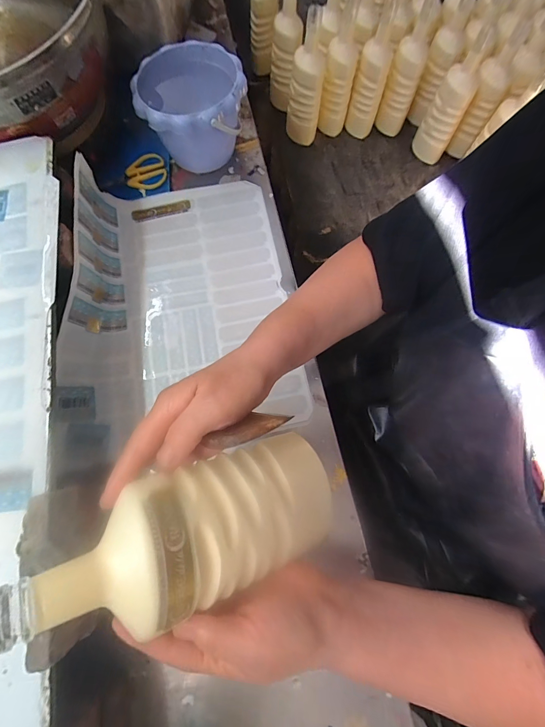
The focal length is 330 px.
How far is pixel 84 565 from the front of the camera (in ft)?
0.657

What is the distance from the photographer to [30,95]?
36.1 centimetres

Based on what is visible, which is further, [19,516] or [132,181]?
[132,181]

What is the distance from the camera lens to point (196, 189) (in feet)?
1.703

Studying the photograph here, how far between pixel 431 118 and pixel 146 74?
657 millimetres

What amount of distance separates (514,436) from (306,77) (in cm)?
87.7

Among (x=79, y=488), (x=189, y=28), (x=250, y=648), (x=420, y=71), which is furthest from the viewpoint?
(x=420, y=71)

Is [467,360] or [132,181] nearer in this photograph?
[467,360]

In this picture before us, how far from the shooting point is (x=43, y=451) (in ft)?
0.968

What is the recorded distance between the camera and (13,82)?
353 millimetres

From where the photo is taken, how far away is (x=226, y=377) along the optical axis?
239mm

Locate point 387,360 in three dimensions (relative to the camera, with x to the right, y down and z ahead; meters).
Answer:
(0.132, -0.004, 0.385)

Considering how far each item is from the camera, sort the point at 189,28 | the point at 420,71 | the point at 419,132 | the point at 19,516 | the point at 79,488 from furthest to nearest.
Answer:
the point at 419,132 → the point at 420,71 → the point at 189,28 → the point at 79,488 → the point at 19,516

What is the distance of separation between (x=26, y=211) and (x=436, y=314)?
445mm

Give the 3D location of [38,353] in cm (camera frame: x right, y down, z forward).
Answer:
(-23.4, -1.1, 32.1)

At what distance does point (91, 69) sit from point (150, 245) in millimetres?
218

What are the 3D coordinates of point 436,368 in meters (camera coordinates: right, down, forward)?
(0.141, 0.004, 0.289)

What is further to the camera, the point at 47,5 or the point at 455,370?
the point at 47,5

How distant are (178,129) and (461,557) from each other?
624 millimetres

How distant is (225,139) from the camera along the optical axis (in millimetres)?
481

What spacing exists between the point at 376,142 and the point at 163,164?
66.7 centimetres

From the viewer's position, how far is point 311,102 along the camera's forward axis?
79.9 centimetres

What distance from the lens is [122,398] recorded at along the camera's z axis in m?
0.432
